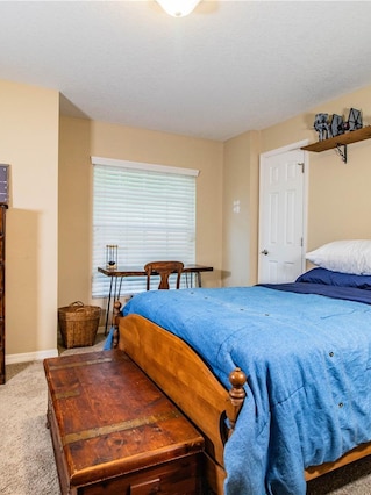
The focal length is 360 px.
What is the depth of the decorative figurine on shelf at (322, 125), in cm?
333.6
